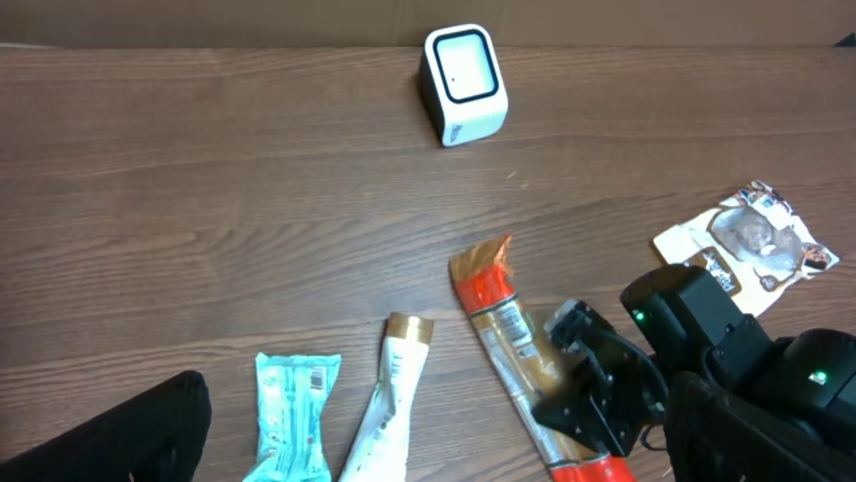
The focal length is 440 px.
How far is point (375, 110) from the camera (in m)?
0.581
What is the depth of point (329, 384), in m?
0.450
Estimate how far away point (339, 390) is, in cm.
46.7
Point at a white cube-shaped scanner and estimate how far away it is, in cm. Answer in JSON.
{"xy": [462, 87], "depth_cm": 53.0}
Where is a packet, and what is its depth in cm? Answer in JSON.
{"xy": [746, 240], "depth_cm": 59.0}
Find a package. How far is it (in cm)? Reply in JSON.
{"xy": [296, 379], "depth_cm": 43.9}
